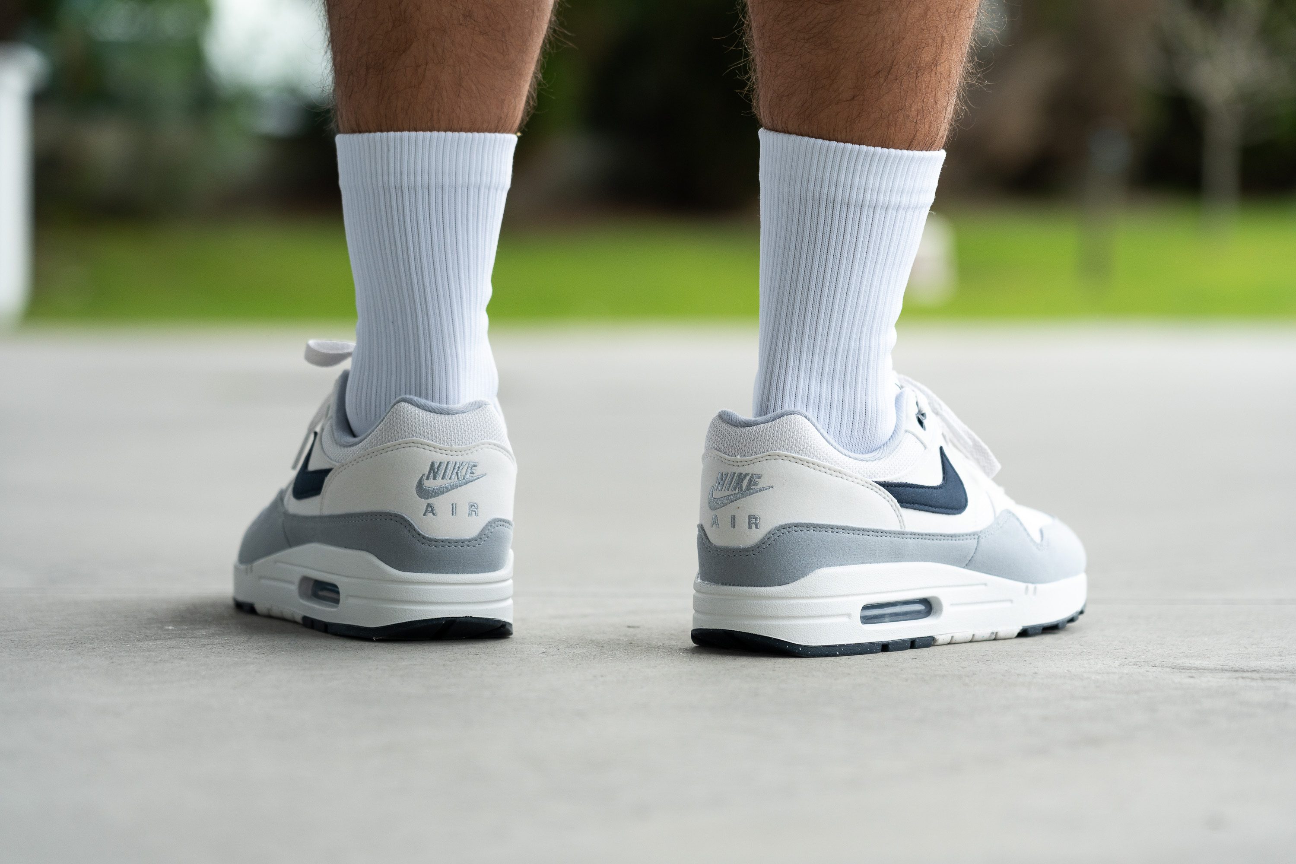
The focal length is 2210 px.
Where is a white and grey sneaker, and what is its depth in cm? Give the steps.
Location: (871, 540)
Edges: (700, 525), (1081, 560)
Span in pixels = √((1081 − 700)² + (560 − 525)²) = 383 px
Physical span ≈ 17.4 cm
Distance = focal length × physical span ÷ span in pixels = 2210 × 17.4 ÷ 383 = 100.4 cm
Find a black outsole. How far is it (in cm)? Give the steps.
Location: (836, 650)
Edges: (696, 643), (1081, 611)
Span in pixels = √((1081 − 696)² + (643 − 611)²) = 386 px
Physical span ≈ 17.3 cm
Distance = focal length × physical span ÷ span in pixels = 2210 × 17.3 ÷ 386 = 99.0 cm
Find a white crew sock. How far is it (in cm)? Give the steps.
Location: (836, 277)
Edges: (828, 433), (844, 145)
Span in pixels = √((844 − 828)² + (433 − 145)²) = 288 px
Physical span ≈ 13.2 cm
Distance = focal length × physical span ÷ span in pixels = 2210 × 13.2 ÷ 288 = 101.3 cm
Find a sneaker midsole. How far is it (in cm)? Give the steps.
Location: (880, 592)
Edges: (694, 608), (1082, 600)
Span in pixels = √((1082 − 694)² + (608 − 600)²) = 388 px
Physical span ≈ 17.7 cm
Distance = focal length × physical span ÷ span in pixels = 2210 × 17.7 ÷ 388 = 100.8 cm
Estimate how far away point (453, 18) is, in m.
1.042
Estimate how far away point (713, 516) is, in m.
0.994
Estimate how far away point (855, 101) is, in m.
0.998
